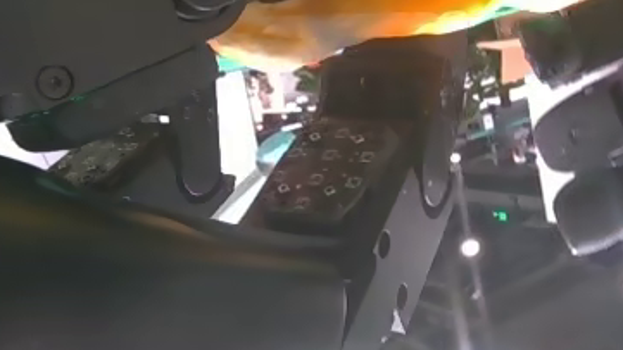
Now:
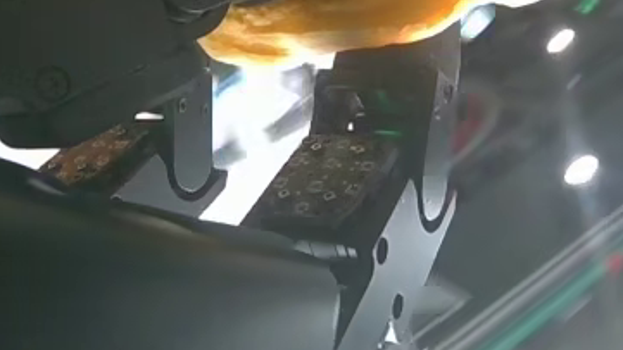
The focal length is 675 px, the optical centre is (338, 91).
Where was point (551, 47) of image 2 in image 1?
[462, 250]
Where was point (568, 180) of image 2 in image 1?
out of view
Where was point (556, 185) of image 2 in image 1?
out of view
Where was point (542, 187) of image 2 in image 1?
out of view
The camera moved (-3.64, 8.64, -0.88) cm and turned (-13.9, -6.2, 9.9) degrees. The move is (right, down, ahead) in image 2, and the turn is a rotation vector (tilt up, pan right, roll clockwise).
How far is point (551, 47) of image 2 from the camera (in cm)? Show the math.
Same point in image 1: (462, 250)
Lens distortion: small
Corrected for the turn = (462, 250) rotated by (13.9, 6.2, -9.9) degrees = (547, 56)
Parallax in y = 56 - 47 = 9 px, too small to triangulate
Depth by eye ≈ 515.0 cm
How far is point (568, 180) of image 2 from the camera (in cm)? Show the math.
Same point in image 1: out of view, so can't triangulate
Depth by eye ≈ 363.5 cm
